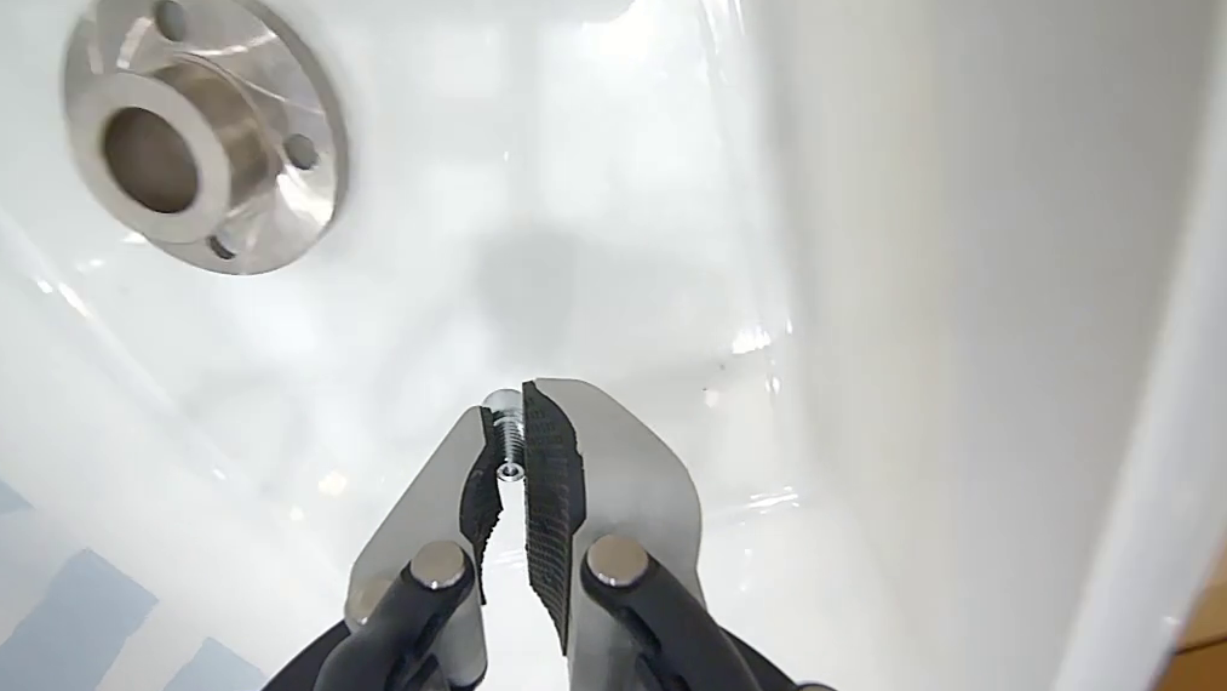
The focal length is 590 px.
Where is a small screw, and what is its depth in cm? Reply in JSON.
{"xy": [509, 447], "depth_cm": 12.7}
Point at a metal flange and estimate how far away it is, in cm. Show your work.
Location: (222, 150)
Endpoints: (134, 233), (273, 11)
Span in pixels = sqrt((273 - 134)**2 + (233 - 11)**2) = 262 px
Physical span ~ 4.9 cm
Distance = focal length * physical span / span in pixels = 590 * 4.9 / 262 = 11.0 cm
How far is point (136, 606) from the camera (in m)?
0.222
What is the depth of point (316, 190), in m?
0.120
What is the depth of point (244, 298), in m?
0.145
